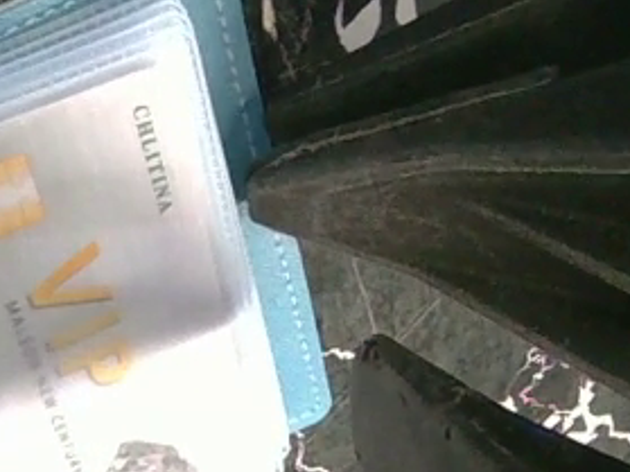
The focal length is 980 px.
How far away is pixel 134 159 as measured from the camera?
5.41 inches

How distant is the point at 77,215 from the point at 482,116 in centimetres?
5.6

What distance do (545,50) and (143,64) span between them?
0.053m

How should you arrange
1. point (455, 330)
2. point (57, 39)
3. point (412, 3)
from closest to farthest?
point (57, 39), point (412, 3), point (455, 330)

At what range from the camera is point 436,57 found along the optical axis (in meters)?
0.141

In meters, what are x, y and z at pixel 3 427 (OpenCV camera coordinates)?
(-0.049, 0.030, 0.147)

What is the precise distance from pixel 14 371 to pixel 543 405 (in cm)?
16.0

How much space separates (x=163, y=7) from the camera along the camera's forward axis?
5.31 inches

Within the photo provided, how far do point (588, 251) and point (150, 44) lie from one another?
0.064m

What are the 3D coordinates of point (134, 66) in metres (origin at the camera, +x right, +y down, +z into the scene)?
(-0.025, -0.023, 0.132)

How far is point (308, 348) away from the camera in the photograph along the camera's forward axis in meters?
0.198

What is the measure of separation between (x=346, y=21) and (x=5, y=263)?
7.2 cm

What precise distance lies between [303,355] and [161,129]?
0.245 feet

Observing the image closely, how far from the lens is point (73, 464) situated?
0.158 meters

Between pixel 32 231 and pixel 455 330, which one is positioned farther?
pixel 455 330

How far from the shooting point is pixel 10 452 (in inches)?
5.89

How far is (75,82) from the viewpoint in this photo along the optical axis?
0.129 metres

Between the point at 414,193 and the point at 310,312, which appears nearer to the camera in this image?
the point at 414,193

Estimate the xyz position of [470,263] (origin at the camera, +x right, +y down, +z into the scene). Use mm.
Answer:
(22, 4, 151)

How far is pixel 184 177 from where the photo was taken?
0.470ft

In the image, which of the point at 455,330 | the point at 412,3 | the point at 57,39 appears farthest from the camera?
the point at 455,330

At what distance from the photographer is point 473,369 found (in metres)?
0.240
